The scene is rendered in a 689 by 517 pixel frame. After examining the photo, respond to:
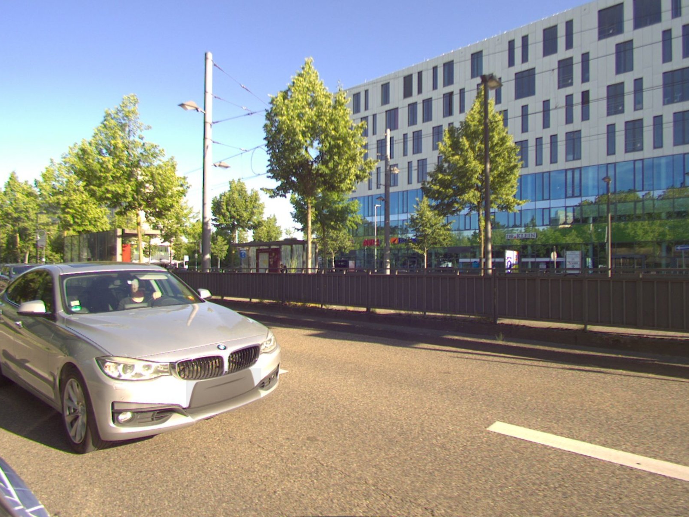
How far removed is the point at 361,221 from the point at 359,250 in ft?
96.1

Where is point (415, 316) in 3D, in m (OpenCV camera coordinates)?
(1.40, 1.12, 8.49)

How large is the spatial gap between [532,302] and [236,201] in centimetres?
2744

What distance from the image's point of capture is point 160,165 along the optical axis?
19.0 m

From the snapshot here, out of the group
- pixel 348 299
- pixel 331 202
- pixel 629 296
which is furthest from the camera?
pixel 331 202

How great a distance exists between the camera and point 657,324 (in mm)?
6083

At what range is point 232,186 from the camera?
33326 mm

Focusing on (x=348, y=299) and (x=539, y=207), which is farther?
(x=539, y=207)

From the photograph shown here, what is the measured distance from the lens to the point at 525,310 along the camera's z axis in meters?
7.26

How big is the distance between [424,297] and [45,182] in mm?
24293

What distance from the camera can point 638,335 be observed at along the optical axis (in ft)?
20.0

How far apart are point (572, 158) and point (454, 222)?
49.1 ft

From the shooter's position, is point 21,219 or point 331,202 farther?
point 21,219

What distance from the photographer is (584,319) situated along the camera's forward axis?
6.66 m

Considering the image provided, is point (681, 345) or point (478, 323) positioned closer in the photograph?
point (681, 345)

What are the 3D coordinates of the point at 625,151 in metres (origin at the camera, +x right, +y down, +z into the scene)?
(24.49, -9.09, 37.61)

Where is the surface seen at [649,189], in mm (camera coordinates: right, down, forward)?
(25670, -5651, 36375)

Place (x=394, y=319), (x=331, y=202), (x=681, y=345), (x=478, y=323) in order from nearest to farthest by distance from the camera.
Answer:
1. (x=681, y=345)
2. (x=478, y=323)
3. (x=394, y=319)
4. (x=331, y=202)

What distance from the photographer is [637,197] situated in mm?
37087

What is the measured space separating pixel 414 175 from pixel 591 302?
4635cm

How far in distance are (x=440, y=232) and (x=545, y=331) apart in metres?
28.4

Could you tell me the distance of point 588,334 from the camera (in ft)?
21.2

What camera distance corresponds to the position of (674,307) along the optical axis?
595cm
